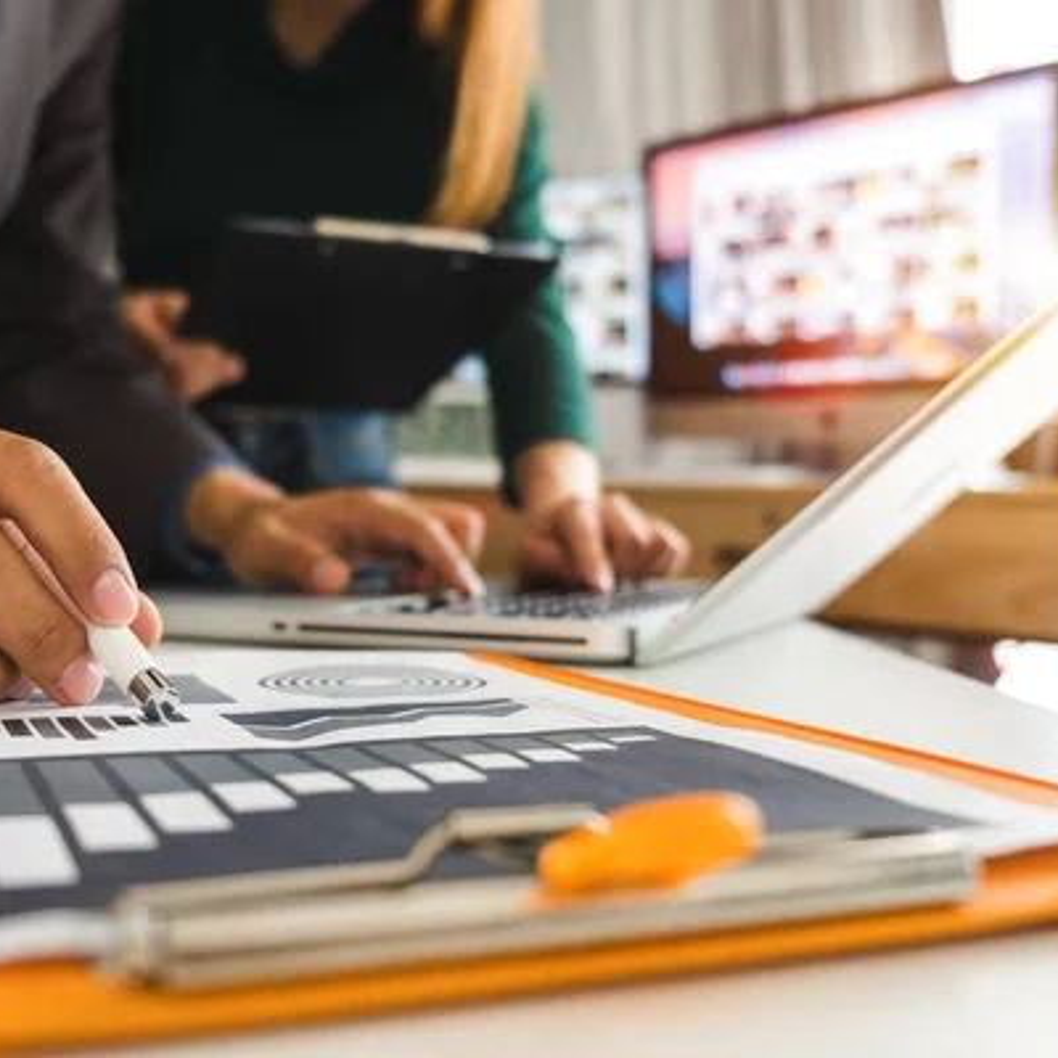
Operator: From the camera, how far is the laptop keyboard, in centimeters? Answer in a sentence.
Robot: The camera is 87.3 cm from the laptop keyboard.
